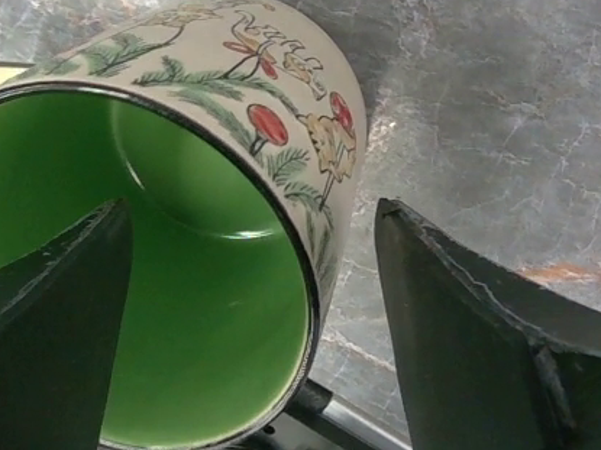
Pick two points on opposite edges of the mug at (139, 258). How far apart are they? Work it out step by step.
Real size ≈ 10.2 cm
Edges: (83, 45), (190, 449)
Apparent size = √((190 − 83)² + (449 − 45)²) = 418 px
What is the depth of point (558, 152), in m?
0.214
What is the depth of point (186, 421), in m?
0.160
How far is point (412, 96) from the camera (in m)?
0.219
